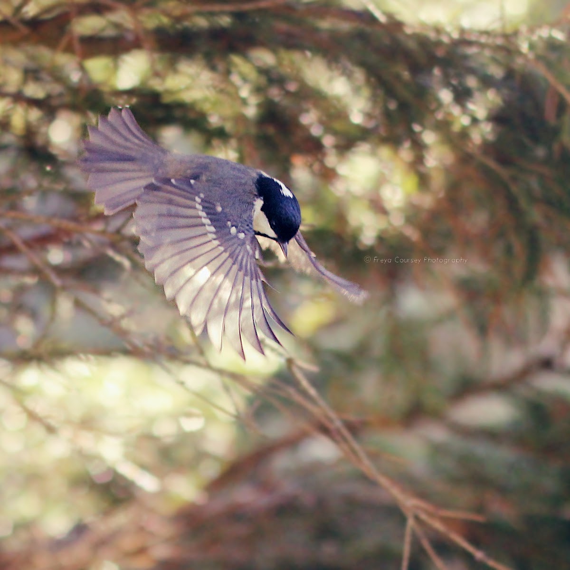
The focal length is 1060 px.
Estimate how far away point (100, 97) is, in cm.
56.3
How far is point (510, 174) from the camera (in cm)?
60.4
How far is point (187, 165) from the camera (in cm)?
48.2
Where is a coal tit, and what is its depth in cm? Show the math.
Pixel: (203, 227)
Edges: (91, 126), (287, 329)
Size in pixels = √((287 − 91)² + (329 − 126)²) = 282 px
True size ≈ 11.8 cm
Depth = focal length × true size ÷ size in pixels = 1060 × 11.8 ÷ 282 = 44.4 cm
